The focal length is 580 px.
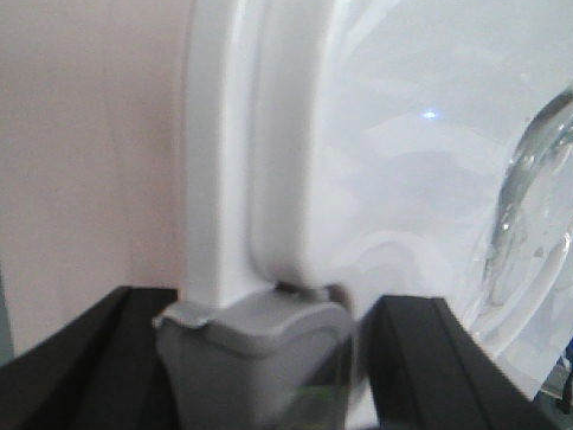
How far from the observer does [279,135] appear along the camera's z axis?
9.1 centimetres

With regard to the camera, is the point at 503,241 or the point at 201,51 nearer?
the point at 201,51

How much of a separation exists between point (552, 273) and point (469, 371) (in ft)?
0.622

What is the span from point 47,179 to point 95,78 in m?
0.027

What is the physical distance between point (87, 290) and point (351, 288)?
5.7 centimetres

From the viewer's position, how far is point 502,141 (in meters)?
0.162

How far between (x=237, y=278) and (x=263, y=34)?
39mm

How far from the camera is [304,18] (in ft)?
0.284

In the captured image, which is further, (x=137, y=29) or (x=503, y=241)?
(x=503, y=241)

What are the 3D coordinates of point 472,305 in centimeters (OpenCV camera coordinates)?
(6.0, 2.9, 19.2)

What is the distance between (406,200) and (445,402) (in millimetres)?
50

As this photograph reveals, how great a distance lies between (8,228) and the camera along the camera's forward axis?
131mm

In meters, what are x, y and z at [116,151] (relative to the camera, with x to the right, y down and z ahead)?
(-0.031, -0.012, 0.105)

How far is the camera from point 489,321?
0.224 m

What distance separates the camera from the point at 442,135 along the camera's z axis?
0.421 ft

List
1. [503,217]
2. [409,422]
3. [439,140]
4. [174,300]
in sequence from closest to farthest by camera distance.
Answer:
1. [409,422]
2. [174,300]
3. [439,140]
4. [503,217]

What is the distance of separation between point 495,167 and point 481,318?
0.067 metres

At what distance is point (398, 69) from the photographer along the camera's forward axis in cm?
10.7

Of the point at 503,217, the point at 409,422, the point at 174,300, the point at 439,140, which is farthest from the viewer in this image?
the point at 503,217

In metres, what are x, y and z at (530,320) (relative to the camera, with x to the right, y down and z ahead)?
(0.111, 0.048, 0.270)

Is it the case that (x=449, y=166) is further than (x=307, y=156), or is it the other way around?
(x=449, y=166)

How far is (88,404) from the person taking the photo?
0.079 m

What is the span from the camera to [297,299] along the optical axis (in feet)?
0.327
